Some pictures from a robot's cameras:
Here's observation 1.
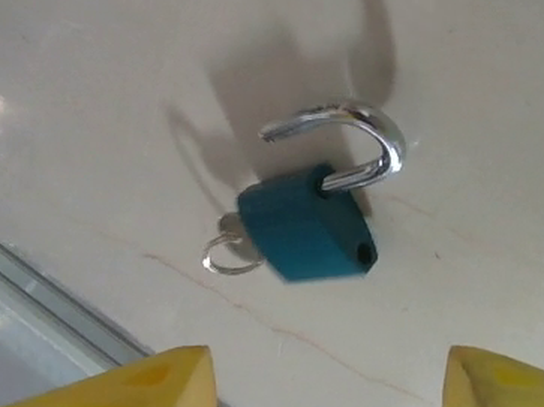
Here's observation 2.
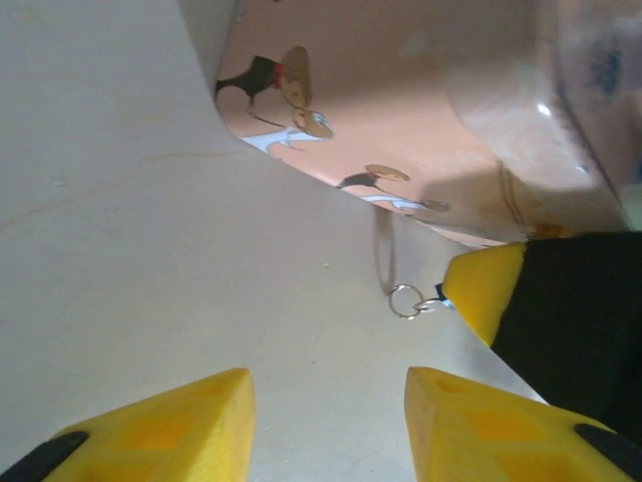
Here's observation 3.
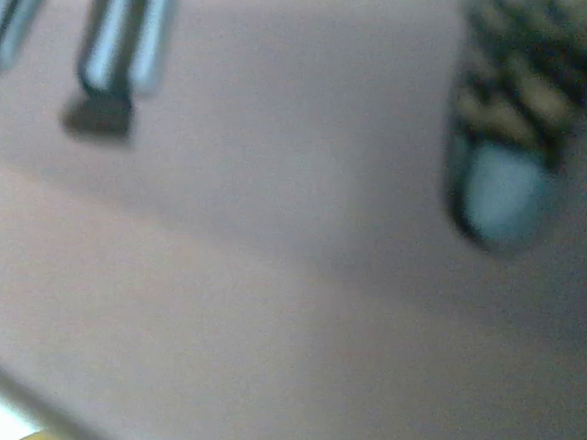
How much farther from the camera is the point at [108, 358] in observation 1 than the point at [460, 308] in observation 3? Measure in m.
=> 0.167
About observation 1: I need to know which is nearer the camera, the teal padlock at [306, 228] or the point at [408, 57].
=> point at [408, 57]
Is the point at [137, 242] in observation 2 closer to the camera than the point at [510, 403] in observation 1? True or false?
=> false
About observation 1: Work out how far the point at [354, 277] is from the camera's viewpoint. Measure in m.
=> 0.138
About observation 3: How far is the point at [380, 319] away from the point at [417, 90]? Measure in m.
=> 0.056
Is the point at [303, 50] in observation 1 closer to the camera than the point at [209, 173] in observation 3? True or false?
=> true
